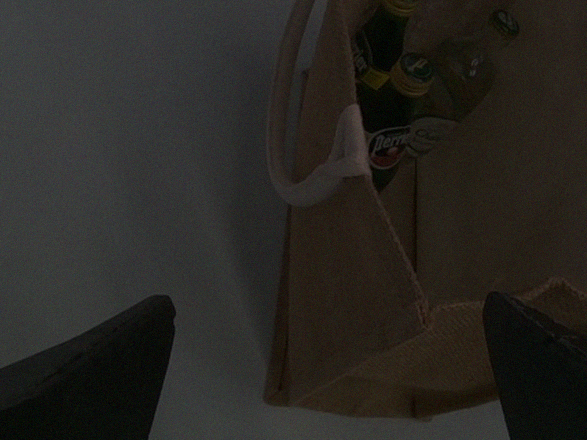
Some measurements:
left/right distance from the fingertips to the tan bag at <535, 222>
Right by 6.4 inches
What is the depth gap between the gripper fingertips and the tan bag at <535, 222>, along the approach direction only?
Approximately 7.7 inches
